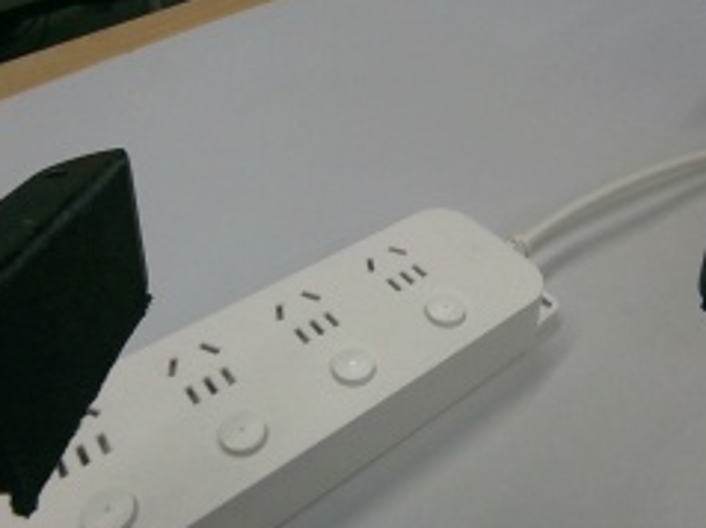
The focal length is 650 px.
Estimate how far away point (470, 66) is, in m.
0.476
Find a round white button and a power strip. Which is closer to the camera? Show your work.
Round white button: at (108, 514), depth ≈ 17.6 cm
Power strip: at (259, 404), depth ≈ 20.8 cm
Comparison: 17.6 < 20.8
Closer: round white button
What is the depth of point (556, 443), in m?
0.230
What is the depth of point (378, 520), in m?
0.209
